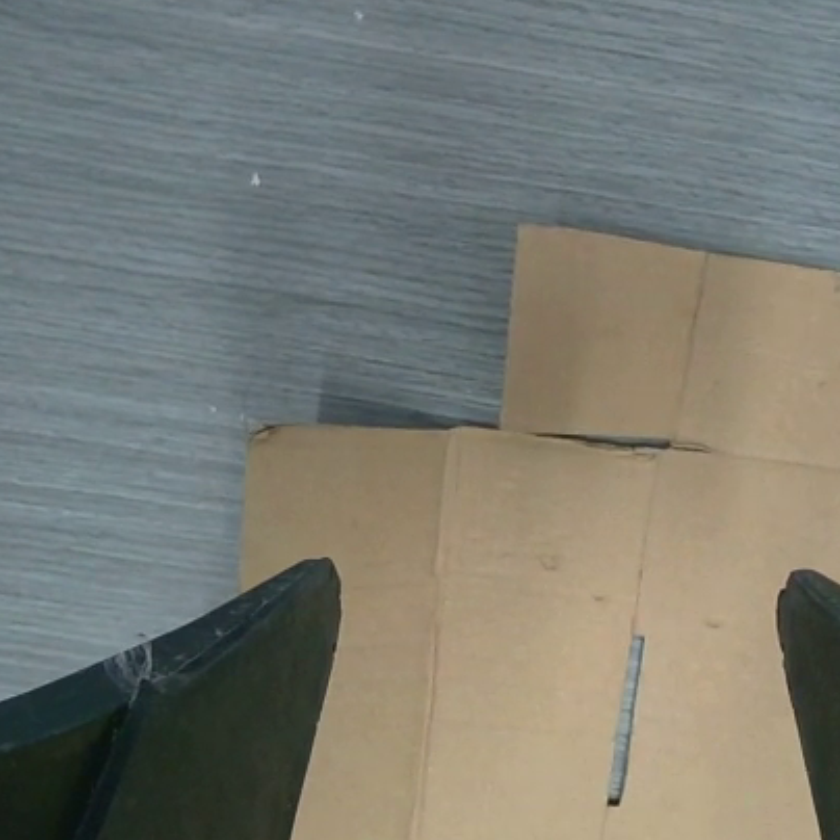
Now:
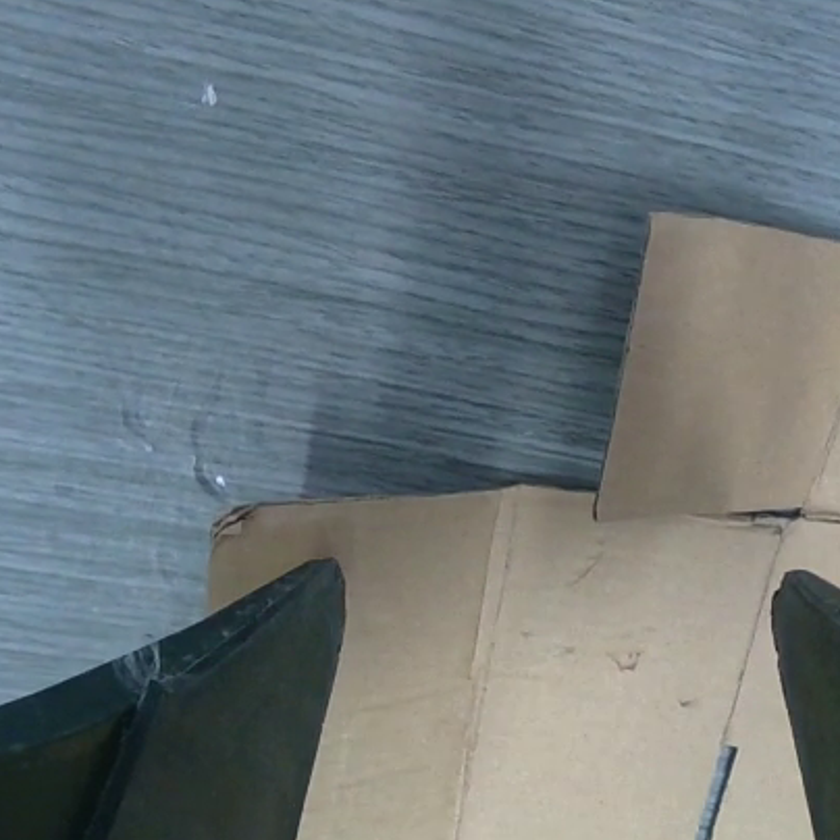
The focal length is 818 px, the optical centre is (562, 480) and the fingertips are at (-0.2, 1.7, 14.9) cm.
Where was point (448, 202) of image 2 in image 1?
[404, 237]
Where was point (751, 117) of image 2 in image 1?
[602, 171]
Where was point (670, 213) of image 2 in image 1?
[533, 225]
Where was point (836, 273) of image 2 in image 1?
[666, 267]
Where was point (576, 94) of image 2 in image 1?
[483, 164]
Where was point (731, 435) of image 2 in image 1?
[608, 386]
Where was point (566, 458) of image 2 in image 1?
[494, 408]
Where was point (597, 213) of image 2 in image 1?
[503, 239]
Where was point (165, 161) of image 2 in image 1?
[227, 221]
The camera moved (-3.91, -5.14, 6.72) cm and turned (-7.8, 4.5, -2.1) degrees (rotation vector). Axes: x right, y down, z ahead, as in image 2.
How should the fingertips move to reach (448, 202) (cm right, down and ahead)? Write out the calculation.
Same point in image 1: (404, 237)
Lens distortion: small
Corrected for the turn = (404, 237) rotated by (7.8, -4.5, 2.1) degrees = (338, 96)
Shift in x = 338 - 448 = -110 px
Pixels from centre = 338 - 562 = -224 px
Depth = (focal length · move right - pixels from centre · move ahead) / shift = (818 · (-3.91) - (-224) · 6.72) / (-110) = (-3198.38 - (-1505.28)) / (-110) = -1693.1 / (-110) = 15.4 cm
Right of the camera = (x - centre x) · depth / focal length = (448 - 562) · 15.4 / 818 = -2.1 cm
Down from the camera = (y - centre y) · depth / focal length = (202 - 480) · 15.4 / 818 = -5.2 cm
Offset = (right, down, depth) - fingertips = (-2.1, -5.2, 15.4) - (-0.2, 1.7, 14.9) = (-1.9, -6.9, 0.5) cm
If I closed now, would that point be between the fingertips? no
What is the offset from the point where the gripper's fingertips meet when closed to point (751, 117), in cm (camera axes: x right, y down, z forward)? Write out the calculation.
Same point in image 1: (602, 171)
Lens distortion: small
Corrected for the turn = (602, 171) rotated by (7.8, -4.5, 2.1) degrees = (552, 37)
Shift in x = 552 - 751 = -199 px
Pixels from centre = 552 - 562 = -10 px
Depth = (focal length · move right - pixels from centre · move ahead) / shift = (818 · (-3.91) - (-10) · 6.72) / (-199) = (-3198.38 - (-67.2)) / (-199) = -3131.18 / (-199) = 15.7 cm
Right of the camera = (x - centre x) · depth / focal length = (751 - 562) · 15.7 / 818 = 3.6 cm
Down from the camera = (y - centre y) · depth / focal length = (117 - 480) · 15.7 / 818 = -7.0 cm
Offset = (right, down, depth) - fingertips = (3.6, -7.0, 15.7) - (-0.2, 1.7, 14.9) = (3.8, -8.7, 0.8) cm
If I closed now, would that point be between the fingertips? no
